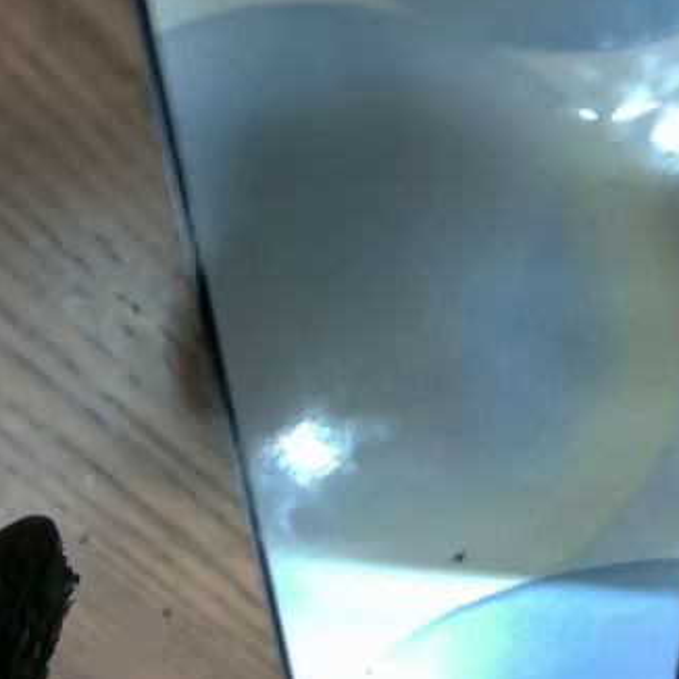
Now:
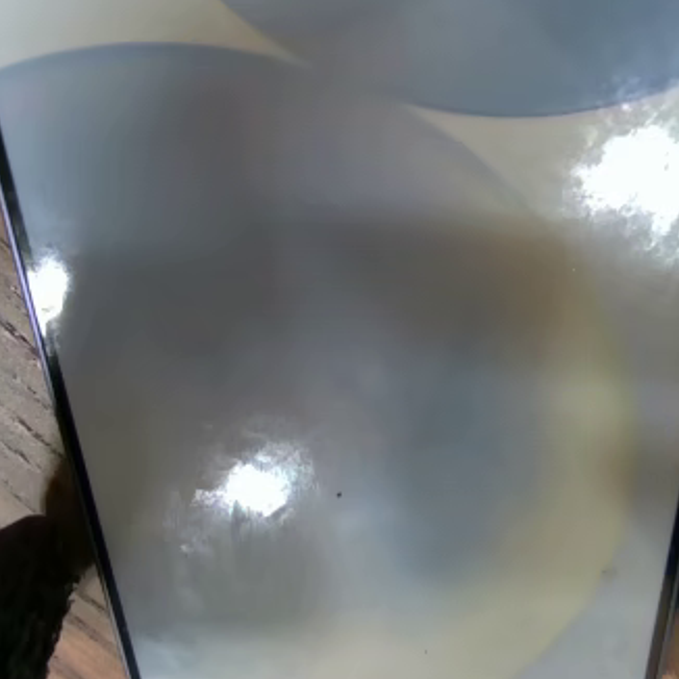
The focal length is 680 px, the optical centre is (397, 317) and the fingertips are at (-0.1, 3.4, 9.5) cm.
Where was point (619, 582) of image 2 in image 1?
[676, 457]
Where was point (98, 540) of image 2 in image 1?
[234, 433]
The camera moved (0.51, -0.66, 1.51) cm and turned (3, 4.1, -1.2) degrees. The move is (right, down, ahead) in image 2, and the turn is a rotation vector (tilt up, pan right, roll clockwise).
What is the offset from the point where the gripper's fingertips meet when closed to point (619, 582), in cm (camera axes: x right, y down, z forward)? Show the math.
Match in image 1: (676, 457)
Lens distortion: small
Corrected for the turn = (676, 457) rotated by (-3, -4.1, 1.2) degrees = (620, 496)
Shift in y = 496 - 582 = -86 px
Pixels from centre = 496 - 317 = 179 px
Depth = (focal length × move down - pixels from centre × move ahead) / shift = (680 × (-0.66) - 179 × 1.51) / (-86) = (-448.8 - 270.29) / (-86) = -719.09 / (-86) = 8.4 cm
Right of the camera = (x - centre x) × depth / focal length = (619 - 397) × 8.4 / 680 = 2.7 cm
Down from the camera = (y - centre y) × depth / focal length = (582 - 317) × 8.4 / 680 = 3.3 cm
Offset = (right, down, depth) - fingertips = (2.7, 3.3, 8.4) - (-0.1, 3.4, 9.5) = (2.8, -0.1, -1.1) cm
Between the fingers? maybe
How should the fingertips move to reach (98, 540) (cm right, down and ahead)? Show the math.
Match in image 1: (234, 433)
Lens distortion: small
Corrected for the turn = (234, 433) rotated by (-3, -4.1, 1.2) degrees = (177, 469)
Shift in x = 177 - 98 = 79 px
Pixels from centre = 177 - 397 = -220 px
Depth = (focal length × move right - pixels from centre × move ahead) / shift = (680 × 0.51 - (-220) × 1.51) / 79 = (346.8 - (-332.2)) / 79 = 679 / 79 = 8.6 cm
Right of the camera = (x - centre x) × depth / focal length = (98 - 397) × 8.6 / 680 = -3.8 cm
Down from the camera = (y - centre y) × depth / focal length = (540 - 317) × 8.6 / 680 = 2.8 cm
Offset = (right, down, depth) - fingertips = (-3.8, 2.8, 8.6) - (-0.1, 3.4, 9.5) = (-3.7, -0.6, -0.9) cm
Between the fingers? maybe
